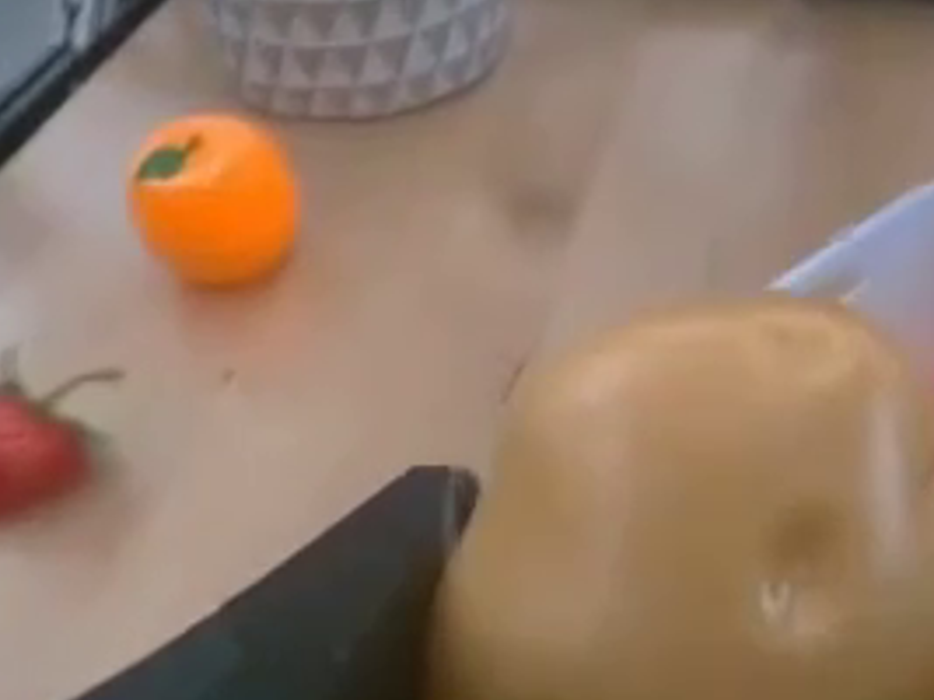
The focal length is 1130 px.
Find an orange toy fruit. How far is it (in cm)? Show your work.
Position in the image: (211, 173)
Edges: (131, 201), (299, 201)
Size in the image = 299 − 131 = 168 px
True size ≈ 5.2 cm
Depth = focal length × true size ÷ size in the image = 1130 × 5.2 ÷ 168 = 35.0 cm
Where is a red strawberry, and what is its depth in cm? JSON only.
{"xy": [26, 453], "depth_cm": 30.1}
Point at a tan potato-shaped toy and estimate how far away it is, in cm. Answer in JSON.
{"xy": [708, 670], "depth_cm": 7.5}
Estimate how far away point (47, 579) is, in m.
0.30
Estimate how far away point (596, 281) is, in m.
0.38
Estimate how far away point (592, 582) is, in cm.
7.7
